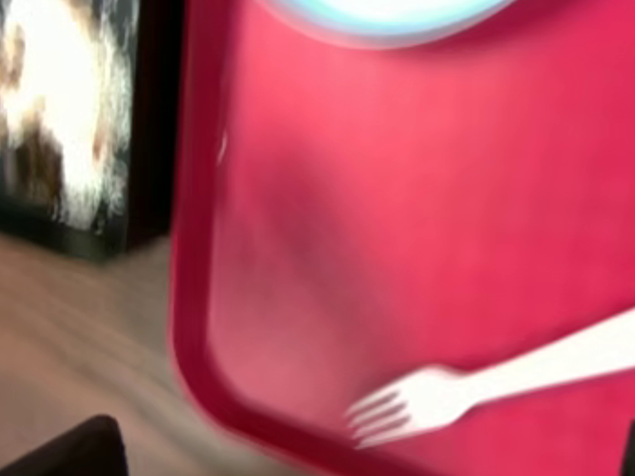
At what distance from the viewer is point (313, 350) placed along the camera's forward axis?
28.9cm

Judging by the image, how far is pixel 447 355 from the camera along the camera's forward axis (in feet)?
0.831

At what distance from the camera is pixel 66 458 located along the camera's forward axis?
0.080 metres

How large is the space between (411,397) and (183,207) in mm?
147

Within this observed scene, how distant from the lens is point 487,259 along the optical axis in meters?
0.239

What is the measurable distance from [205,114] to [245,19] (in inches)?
2.00

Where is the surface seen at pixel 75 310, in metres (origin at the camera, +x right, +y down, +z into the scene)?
(-0.149, 0.045, 0.380)

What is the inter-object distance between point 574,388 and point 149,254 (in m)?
0.234

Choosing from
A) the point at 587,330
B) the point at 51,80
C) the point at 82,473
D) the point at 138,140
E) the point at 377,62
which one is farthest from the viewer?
the point at 51,80

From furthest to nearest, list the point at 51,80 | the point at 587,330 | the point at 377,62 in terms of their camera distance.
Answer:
the point at 51,80 → the point at 377,62 → the point at 587,330

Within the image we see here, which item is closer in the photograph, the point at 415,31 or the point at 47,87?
the point at 415,31

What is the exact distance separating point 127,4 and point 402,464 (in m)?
0.275

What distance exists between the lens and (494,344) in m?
0.241

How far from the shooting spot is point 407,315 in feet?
0.856

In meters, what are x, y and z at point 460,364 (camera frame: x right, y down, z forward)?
(0.062, 0.055, 0.251)

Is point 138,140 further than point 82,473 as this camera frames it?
Yes

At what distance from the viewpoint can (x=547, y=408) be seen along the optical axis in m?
0.233

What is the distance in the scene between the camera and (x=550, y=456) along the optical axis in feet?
0.770

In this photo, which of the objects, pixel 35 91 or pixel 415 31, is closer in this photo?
pixel 415 31

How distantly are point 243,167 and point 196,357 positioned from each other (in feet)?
0.345

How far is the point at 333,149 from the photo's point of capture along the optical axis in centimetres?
27.0

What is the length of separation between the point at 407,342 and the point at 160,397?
0.540 ft

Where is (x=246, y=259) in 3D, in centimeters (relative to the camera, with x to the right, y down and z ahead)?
(-3.5, 1.1, 30.3)
